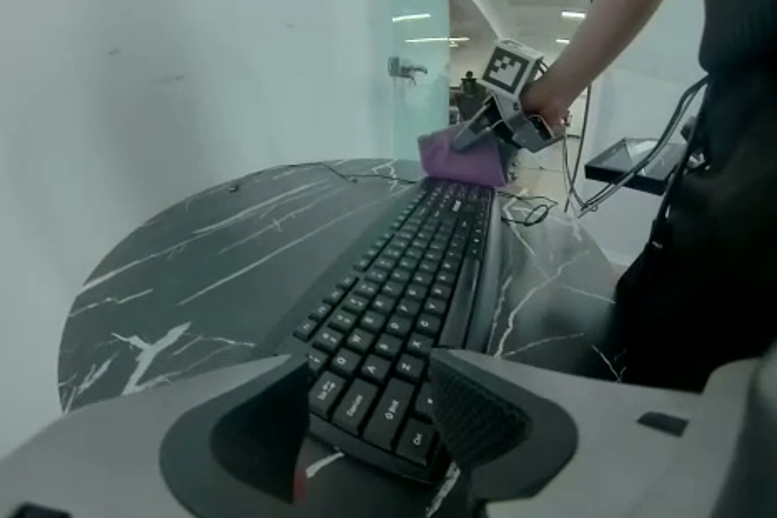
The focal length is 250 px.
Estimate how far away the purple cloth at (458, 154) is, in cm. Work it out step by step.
Actual size ≈ 14.7 cm
Edges: (420, 148), (501, 161)
Size in pixels = sqrt((501 - 420)^2 + (161 - 148)^2) = 82 px
Distance = focal length * actual size / size in pixels = 250 * 14.7 / 82 = 44.8 cm
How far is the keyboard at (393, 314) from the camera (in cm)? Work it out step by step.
Actual size ≈ 15.0 cm
Edges: (311, 287), (486, 346)
Size in pixels = sqrt((486 - 311)^2 + (346 - 287)^2) = 185 px
Distance = focal length * actual size / size in pixels = 250 * 15.0 / 185 = 20.3 cm
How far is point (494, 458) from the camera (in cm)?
6.5
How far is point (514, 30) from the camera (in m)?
3.104
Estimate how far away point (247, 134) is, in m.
0.612
